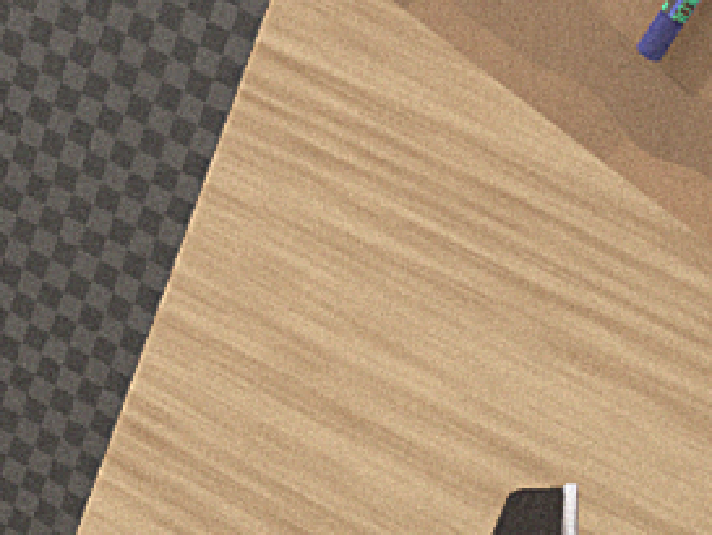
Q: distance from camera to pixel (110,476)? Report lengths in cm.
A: 54.3 centimetres
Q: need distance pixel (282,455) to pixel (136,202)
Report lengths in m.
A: 0.855 metres
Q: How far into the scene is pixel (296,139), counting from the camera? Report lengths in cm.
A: 48.3 centimetres
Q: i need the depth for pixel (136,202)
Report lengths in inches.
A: 52.9 inches
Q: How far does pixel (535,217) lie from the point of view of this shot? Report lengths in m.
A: 0.455 metres
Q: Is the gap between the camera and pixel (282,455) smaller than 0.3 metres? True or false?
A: false
